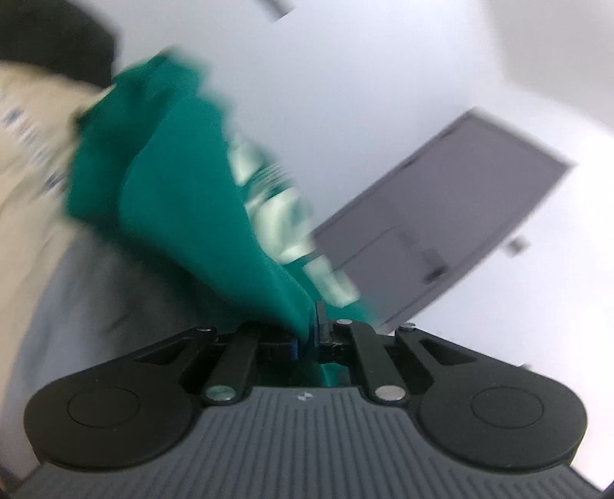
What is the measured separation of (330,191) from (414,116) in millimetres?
786

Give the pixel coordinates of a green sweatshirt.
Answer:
[184,200]

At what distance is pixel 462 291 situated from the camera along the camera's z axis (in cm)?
138.1

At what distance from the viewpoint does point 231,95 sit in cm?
130.7

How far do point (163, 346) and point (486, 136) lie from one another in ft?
7.433

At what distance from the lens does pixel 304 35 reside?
1.209 metres

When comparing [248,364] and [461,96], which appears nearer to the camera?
[248,364]

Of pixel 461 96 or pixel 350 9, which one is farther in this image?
pixel 461 96

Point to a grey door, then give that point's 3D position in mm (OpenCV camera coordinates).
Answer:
(441, 230), at (779, -78, 1591)

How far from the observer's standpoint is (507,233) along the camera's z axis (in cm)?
137.8

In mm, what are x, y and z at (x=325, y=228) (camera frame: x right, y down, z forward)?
(106, -107, 2047)

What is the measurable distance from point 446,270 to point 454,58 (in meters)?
1.450

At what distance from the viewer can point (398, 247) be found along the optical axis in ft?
5.512

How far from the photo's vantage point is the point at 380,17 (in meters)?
1.230

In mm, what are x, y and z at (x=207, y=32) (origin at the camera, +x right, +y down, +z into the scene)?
(-490, -1012, 1048)

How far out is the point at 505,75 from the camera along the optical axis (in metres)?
1.703

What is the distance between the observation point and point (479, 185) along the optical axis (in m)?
1.595

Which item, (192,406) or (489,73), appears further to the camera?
(489,73)

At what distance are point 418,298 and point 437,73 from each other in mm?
1468
